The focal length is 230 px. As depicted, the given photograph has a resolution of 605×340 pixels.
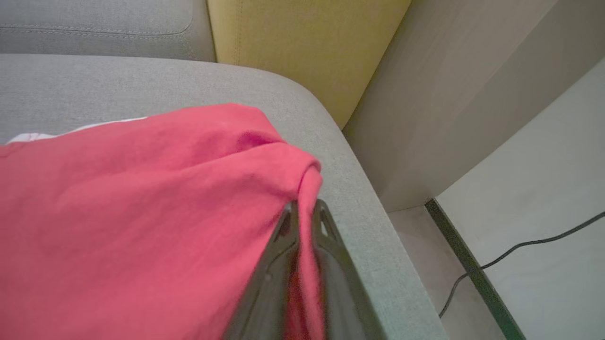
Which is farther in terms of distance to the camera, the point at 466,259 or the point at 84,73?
the point at 466,259

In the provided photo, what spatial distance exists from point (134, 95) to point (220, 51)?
26.2cm

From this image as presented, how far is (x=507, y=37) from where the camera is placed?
30.2cm

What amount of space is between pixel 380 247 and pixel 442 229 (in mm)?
615

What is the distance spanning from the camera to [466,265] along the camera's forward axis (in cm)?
64.2

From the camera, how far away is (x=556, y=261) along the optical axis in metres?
0.484

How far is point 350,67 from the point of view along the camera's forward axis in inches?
17.13

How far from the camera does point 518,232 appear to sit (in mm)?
542

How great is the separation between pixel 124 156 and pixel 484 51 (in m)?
0.462

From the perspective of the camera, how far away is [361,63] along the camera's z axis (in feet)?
1.432

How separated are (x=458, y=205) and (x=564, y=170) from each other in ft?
0.794

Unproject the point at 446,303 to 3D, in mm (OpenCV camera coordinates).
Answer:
(362, 288, 575)

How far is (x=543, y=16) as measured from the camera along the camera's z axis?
265mm

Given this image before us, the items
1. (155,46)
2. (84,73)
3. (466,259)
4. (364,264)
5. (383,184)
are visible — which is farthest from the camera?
(466,259)

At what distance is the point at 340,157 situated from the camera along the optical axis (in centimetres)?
26.3

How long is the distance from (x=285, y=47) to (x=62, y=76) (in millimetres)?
286

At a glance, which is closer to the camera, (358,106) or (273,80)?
(273,80)

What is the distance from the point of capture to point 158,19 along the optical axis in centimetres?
38.4

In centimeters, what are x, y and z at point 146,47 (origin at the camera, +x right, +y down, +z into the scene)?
(-24.7, -22.4, 35.8)

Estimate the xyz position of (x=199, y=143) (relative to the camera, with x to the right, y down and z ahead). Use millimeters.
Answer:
(-73, -33, 165)

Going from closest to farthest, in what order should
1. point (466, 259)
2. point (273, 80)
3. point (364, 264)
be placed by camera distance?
point (364, 264) < point (273, 80) < point (466, 259)

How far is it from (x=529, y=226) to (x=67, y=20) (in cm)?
95.4

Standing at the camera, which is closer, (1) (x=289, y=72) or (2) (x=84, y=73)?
(2) (x=84, y=73)
